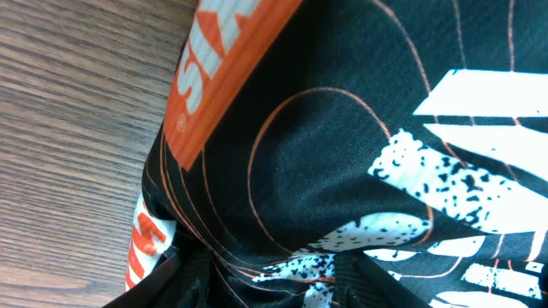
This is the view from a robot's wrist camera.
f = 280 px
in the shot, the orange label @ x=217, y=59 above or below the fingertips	above
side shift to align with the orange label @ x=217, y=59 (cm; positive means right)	-1.0
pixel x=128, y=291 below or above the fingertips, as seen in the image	below
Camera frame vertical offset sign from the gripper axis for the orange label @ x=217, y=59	up
